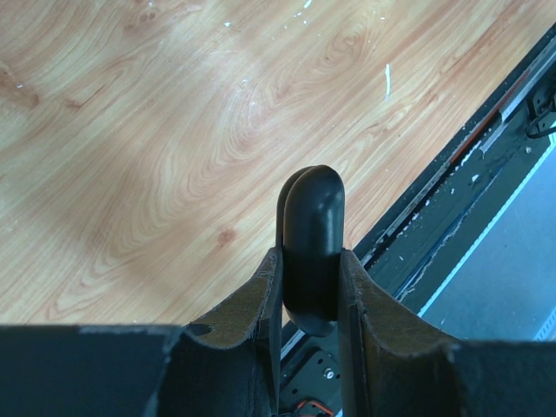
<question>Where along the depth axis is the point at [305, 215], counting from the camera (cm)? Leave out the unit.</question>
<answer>13.2</answer>
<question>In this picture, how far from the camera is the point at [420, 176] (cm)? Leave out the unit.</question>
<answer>40.9</answer>
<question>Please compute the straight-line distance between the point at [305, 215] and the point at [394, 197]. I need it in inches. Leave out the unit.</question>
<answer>11.5</answer>
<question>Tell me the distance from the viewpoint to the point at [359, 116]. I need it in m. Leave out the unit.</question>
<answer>0.348</answer>
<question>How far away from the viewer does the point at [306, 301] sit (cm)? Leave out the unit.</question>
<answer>13.5</answer>
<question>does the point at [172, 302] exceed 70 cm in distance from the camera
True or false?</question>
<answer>False</answer>
